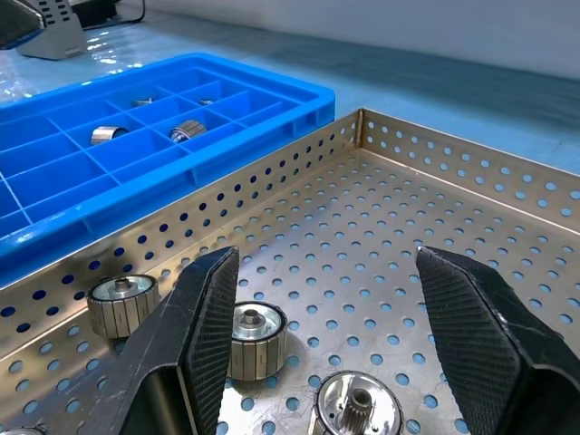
Measured from the camera, the spot at pixel (x=224, y=94) is 40.4 centimeters away.
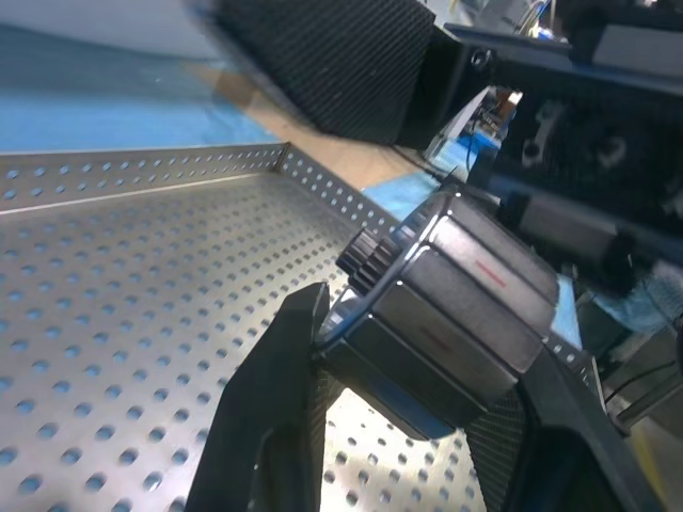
Measured from the camera, the spot at pixel (x=625, y=109) is 8.8 centimeters away.
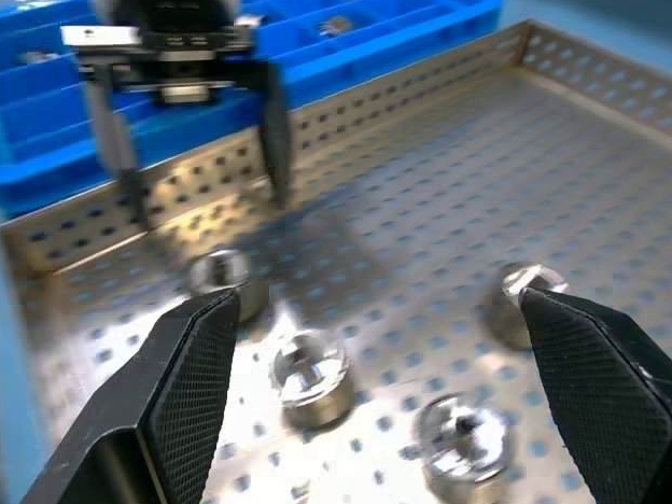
Measured from the camera, the spot at pixel (x=413, y=397) is 18.8 centimeters away.
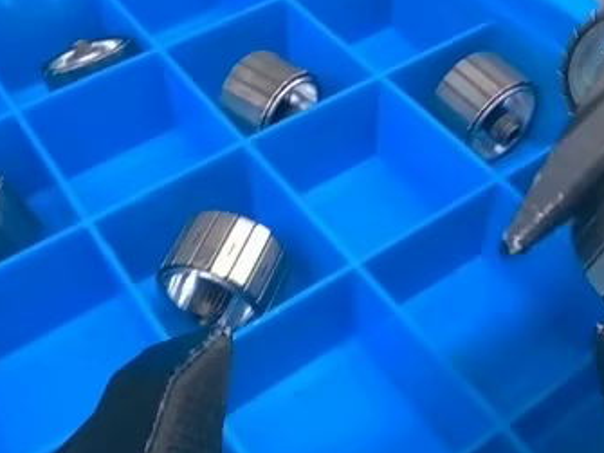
Measured from the camera, the spot at pixel (x=570, y=387) is 16.9 centimeters away.
